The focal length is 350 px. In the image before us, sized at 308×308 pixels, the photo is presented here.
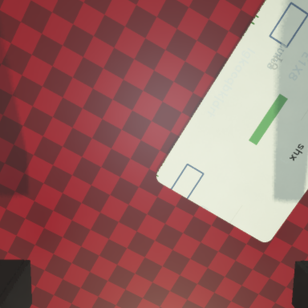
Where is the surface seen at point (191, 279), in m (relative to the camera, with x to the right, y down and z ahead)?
(0.015, 0.052, 0.147)

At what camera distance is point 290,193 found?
141 millimetres

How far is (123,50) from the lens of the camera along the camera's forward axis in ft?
0.417

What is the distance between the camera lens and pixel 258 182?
13.9cm

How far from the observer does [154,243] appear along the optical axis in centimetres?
14.3

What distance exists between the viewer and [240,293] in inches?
5.88

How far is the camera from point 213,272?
5.78 inches

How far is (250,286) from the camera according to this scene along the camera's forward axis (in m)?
0.149

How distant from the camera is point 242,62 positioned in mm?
129

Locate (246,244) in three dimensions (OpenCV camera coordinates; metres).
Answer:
(0.038, 0.037, 0.145)

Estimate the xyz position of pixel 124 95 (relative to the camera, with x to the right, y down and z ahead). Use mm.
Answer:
(-11, -22, 130)

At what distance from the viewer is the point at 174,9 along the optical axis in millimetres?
125
